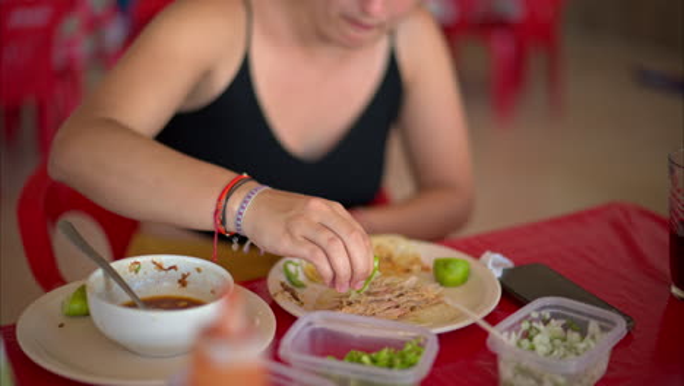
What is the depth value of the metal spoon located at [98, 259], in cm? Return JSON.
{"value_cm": 114.0}
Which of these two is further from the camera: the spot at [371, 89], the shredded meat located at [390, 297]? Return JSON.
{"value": "spot at [371, 89]"}
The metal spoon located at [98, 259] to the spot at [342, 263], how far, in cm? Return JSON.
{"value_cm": 22.2}
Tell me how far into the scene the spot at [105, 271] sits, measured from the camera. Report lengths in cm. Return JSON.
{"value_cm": 113.8}
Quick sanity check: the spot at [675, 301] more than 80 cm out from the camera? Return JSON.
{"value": true}
